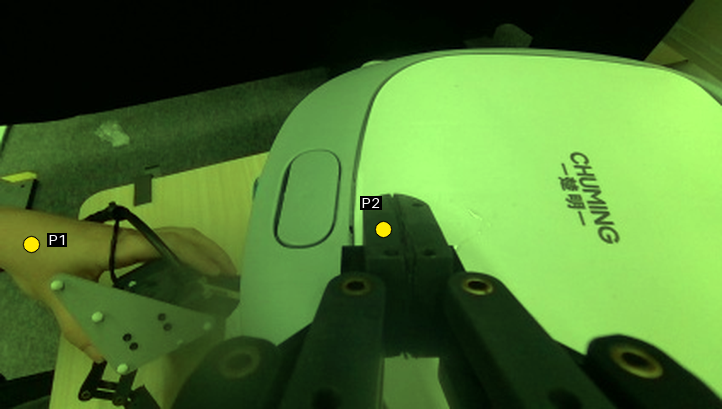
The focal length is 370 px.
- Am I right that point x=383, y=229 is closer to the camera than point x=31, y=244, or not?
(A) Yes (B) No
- (A)
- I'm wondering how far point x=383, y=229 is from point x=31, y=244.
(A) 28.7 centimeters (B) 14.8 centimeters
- (A)
